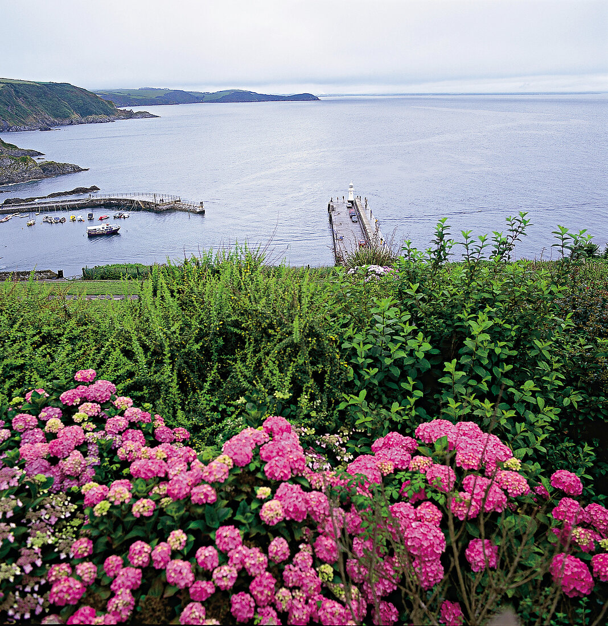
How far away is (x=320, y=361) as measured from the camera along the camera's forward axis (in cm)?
360

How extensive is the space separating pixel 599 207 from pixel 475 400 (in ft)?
196

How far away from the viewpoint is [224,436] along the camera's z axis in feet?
9.83

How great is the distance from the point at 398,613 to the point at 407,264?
3.06 meters

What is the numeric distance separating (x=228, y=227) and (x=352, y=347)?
4925 cm

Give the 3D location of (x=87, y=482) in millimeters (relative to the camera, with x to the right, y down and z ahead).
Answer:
(-1307, 1025, 2480)

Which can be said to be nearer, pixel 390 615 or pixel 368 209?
pixel 390 615

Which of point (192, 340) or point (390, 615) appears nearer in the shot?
point (390, 615)

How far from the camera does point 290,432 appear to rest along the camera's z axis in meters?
2.63

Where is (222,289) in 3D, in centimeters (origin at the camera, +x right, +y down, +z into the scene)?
(-83, -24, 416)

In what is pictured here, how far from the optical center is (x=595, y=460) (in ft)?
11.5

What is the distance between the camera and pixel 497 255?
14.7 ft

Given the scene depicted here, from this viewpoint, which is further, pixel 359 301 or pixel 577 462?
pixel 359 301

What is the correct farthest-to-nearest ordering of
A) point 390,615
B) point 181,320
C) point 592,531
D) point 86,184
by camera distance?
point 86,184, point 181,320, point 592,531, point 390,615

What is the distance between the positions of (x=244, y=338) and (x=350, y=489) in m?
1.99

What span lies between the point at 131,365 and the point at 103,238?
180 ft

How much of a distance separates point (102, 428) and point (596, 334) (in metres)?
4.51

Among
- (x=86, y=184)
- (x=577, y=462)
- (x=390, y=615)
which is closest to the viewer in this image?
(x=390, y=615)

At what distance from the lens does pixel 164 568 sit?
2025mm

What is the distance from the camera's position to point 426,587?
2.17 metres

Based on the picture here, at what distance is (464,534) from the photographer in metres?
2.41

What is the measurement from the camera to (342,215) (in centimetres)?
4769

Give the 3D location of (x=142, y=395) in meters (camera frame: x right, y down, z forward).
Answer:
(-1.39, 0.72, 3.55)
